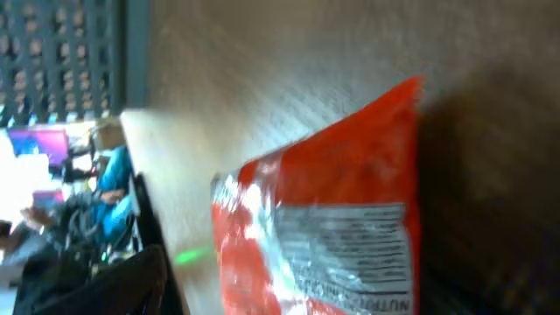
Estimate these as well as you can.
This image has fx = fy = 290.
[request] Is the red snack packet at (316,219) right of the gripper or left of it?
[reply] Right.
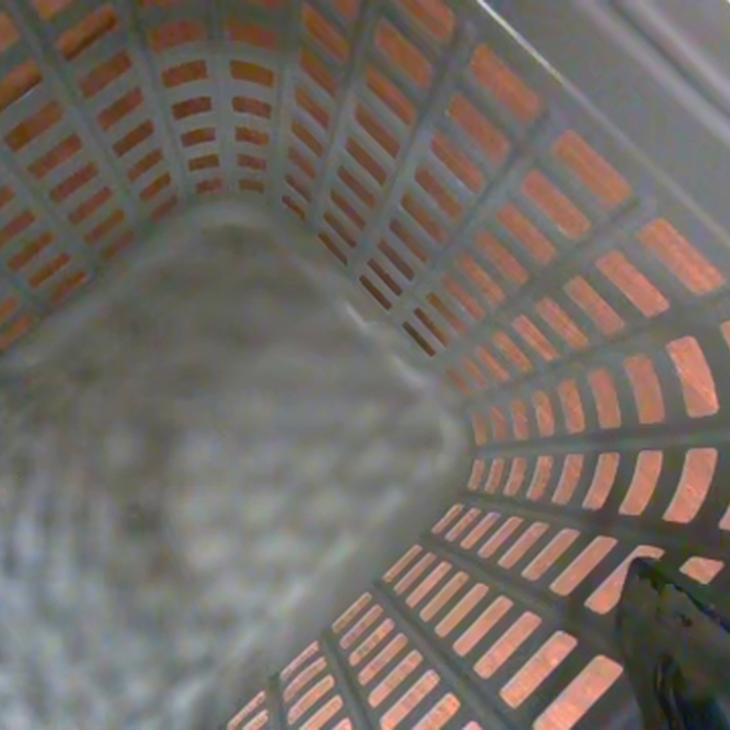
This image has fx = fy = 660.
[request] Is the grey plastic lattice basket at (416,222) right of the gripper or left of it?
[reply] Right.
